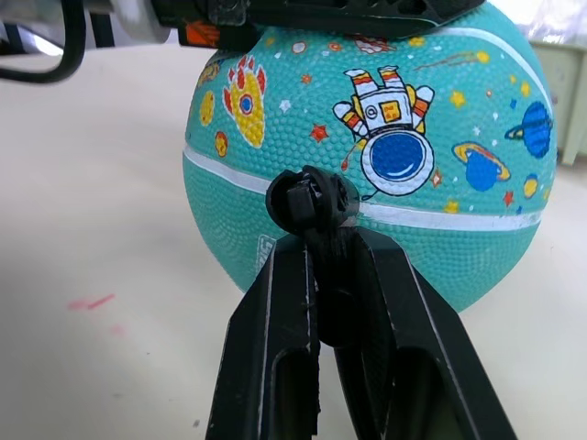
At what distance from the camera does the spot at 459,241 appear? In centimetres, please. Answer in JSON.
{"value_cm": 11.0}
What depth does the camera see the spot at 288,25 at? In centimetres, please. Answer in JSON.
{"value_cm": 10.6}
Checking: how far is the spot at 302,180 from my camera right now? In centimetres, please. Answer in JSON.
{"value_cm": 8.8}
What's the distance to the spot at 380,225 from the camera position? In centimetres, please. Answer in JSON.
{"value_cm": 10.3}
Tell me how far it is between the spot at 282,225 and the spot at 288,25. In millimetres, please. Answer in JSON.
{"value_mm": 62}
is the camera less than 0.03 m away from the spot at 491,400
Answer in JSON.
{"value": false}
